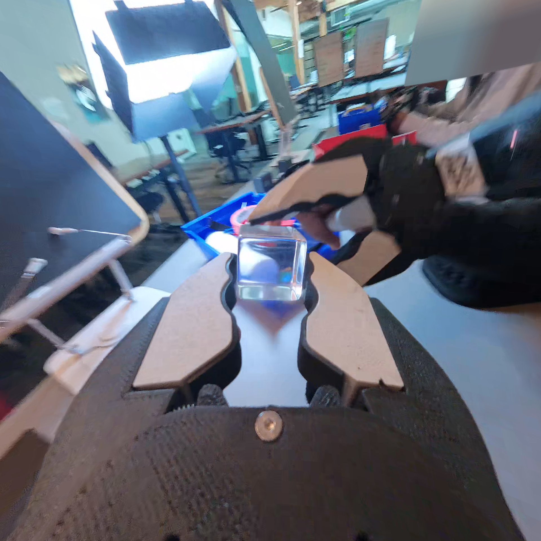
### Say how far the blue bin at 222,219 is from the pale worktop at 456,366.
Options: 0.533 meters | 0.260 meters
0.533 meters

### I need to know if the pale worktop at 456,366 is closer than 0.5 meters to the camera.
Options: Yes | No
Yes

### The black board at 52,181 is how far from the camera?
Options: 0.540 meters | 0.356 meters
0.356 meters

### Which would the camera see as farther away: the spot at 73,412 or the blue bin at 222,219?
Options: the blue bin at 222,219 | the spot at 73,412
the blue bin at 222,219

